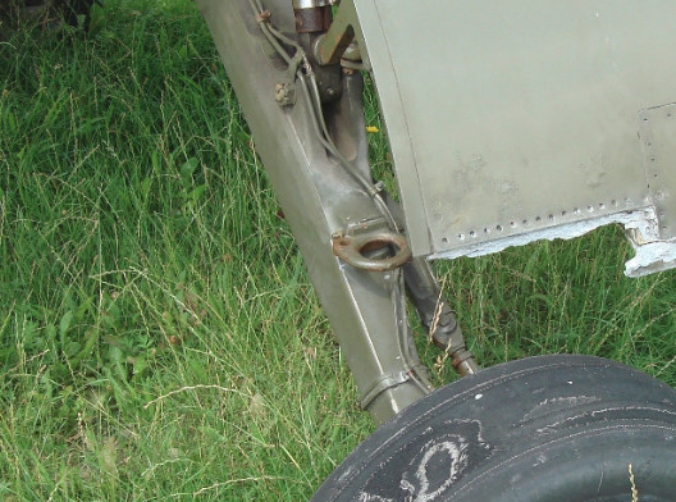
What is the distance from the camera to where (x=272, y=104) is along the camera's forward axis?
9.33ft

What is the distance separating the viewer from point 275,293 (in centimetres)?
361

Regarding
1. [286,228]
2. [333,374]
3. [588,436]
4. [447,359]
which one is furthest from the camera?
[286,228]

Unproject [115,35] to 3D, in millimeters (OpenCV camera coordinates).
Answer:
(-915, -891, 5037)

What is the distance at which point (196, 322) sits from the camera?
3.60 metres

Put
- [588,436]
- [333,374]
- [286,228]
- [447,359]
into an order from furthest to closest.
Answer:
[286,228], [333,374], [447,359], [588,436]

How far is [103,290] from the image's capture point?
3.94 meters

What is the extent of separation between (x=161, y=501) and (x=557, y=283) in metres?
1.39

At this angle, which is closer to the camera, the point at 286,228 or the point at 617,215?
the point at 617,215

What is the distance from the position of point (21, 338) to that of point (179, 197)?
2.79 feet

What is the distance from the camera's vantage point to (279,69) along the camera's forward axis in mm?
2873

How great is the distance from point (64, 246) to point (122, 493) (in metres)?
1.16

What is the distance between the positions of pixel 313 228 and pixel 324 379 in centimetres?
76

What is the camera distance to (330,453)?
121 inches

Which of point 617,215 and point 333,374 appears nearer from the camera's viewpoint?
point 617,215

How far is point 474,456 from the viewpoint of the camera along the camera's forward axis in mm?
2135

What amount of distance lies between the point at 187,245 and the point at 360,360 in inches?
59.0

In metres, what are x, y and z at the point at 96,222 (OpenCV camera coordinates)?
(-0.78, -0.09, 3.89)

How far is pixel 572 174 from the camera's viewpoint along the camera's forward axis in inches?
84.0

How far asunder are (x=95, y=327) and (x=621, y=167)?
79.1 inches

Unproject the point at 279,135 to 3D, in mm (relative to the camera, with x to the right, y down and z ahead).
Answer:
(-135, -273, 2814)

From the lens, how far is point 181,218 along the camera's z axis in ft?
13.2

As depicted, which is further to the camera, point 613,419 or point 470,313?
point 470,313
